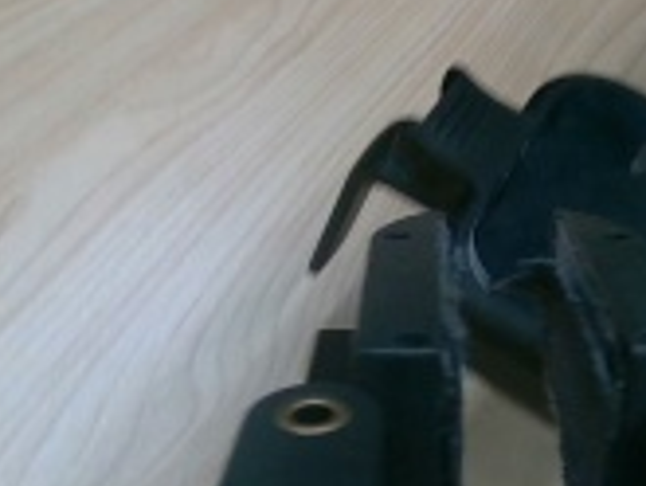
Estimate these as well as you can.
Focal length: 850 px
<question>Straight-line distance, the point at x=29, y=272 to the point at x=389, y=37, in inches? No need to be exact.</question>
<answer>approx 6 inches</answer>
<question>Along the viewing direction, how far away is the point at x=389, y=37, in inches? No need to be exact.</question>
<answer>Looks like 12 inches.</answer>
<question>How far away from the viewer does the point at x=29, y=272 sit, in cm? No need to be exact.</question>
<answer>Looks like 24 centimetres.</answer>
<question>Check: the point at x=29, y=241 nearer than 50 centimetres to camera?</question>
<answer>Yes.</answer>
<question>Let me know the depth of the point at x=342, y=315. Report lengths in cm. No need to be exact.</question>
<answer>24 centimetres, roughly.</answer>
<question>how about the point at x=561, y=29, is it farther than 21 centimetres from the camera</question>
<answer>Yes.</answer>
